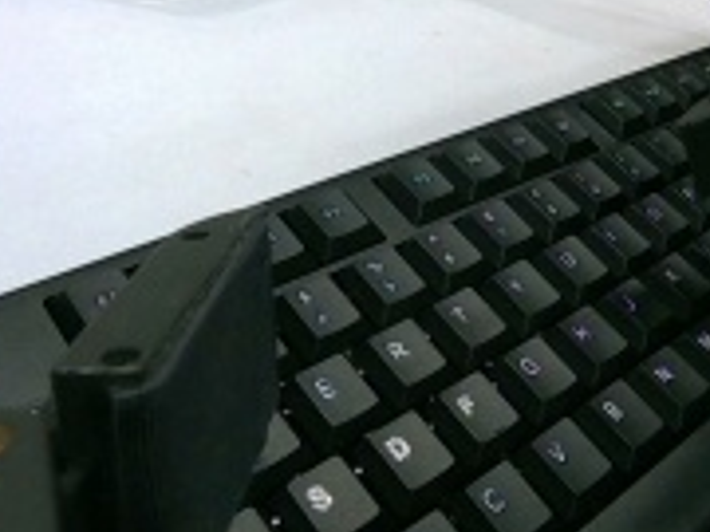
How much further from the camera does the spot at pixel <84, 128> appear to be than the letter keys at <475, 313>? 2.1 inches behind.
Looking from the camera, how much further away is the spot at pixel <76, 155> than the spot at pixel <621, 340>? Estimated 1.6 inches.
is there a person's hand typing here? no, there's no hand in view.
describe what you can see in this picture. a black keyboard with pale markings on its keys runs diagonally across the view, resting by a plain white surface. a dark gripper finger sticks in at the lower left and blocks some of the keys, and another dark piece shows at the right edge. the picture is a bit blurry.
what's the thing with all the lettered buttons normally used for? it's used for typing text and commands into a computer.
